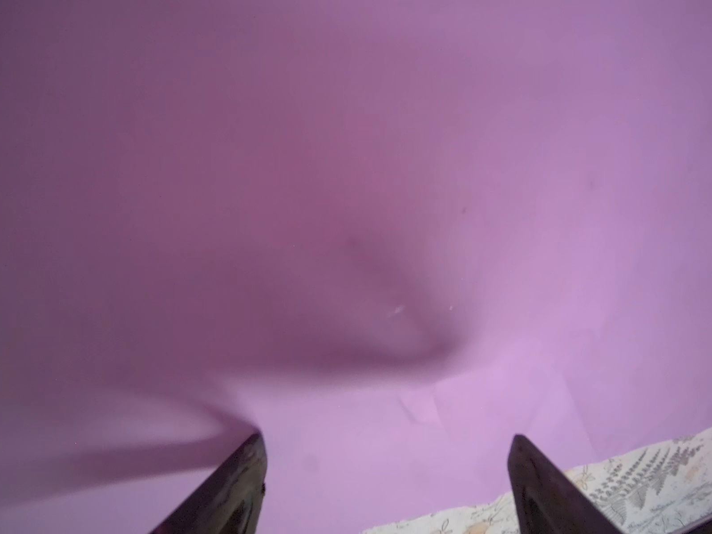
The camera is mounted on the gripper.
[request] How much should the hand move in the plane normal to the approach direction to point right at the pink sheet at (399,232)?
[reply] 0.004 m right, 0.062 m up
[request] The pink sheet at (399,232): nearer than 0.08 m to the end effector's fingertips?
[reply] yes
